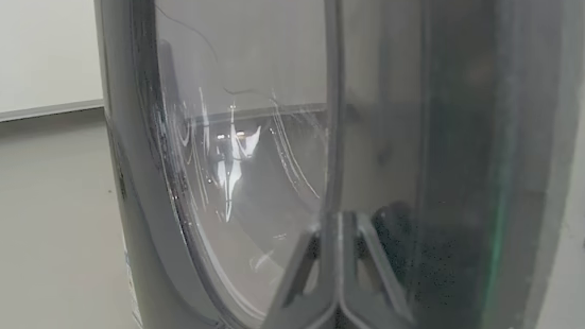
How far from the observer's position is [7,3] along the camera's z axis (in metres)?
1.053

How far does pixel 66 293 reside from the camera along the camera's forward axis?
81.7 centimetres

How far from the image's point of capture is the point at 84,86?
3.840 feet

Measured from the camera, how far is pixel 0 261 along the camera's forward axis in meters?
0.875

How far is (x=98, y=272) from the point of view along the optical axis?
87.5cm

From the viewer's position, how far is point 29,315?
763 millimetres

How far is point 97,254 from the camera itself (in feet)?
3.017

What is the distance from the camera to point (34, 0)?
107.1cm

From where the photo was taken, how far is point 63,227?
3.251 feet
